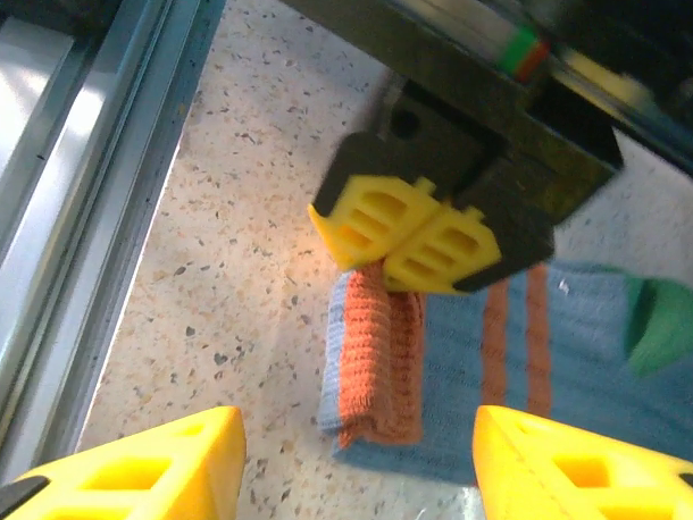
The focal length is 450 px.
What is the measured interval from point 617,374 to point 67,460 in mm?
180

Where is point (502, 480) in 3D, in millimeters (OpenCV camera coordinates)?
(27, 39, 76)

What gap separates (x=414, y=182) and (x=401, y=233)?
0.068 feet

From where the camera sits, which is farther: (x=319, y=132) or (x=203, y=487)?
(x=319, y=132)

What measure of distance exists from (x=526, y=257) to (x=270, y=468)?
97 mm

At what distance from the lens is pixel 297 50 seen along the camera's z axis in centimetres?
18.9

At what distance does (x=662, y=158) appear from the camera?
0.252 ft

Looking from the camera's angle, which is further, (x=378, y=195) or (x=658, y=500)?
(x=378, y=195)

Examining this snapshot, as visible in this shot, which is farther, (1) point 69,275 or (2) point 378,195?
(1) point 69,275

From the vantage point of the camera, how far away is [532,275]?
0.578 feet

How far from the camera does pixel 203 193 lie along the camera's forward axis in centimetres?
15.7

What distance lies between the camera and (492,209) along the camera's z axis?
8.8cm

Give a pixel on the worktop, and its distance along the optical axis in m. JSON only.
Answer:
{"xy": [250, 214], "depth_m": 0.159}

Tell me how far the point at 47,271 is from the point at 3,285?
0.011 m

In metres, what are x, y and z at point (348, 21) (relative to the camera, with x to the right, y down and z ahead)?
(0.000, -0.037, 0.069)

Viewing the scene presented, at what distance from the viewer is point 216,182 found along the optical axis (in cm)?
15.9

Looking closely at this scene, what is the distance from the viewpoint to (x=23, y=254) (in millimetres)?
134

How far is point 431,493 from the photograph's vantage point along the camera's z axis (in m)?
0.146
